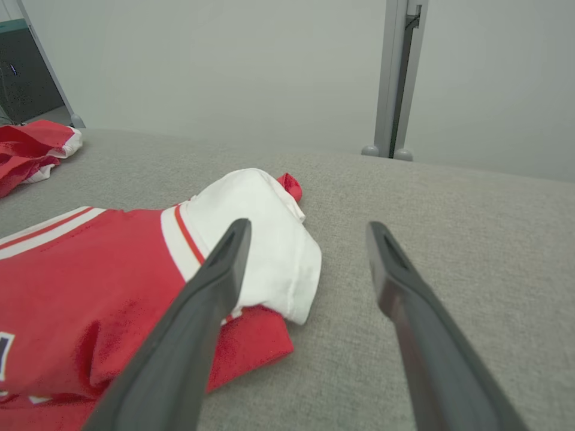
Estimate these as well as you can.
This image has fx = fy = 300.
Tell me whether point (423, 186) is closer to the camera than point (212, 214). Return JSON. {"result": false}
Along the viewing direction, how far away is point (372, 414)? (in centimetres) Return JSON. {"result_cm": 13.1}
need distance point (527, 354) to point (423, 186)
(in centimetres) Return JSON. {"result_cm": 17.3}
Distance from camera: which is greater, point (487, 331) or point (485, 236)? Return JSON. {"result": "point (485, 236)"}
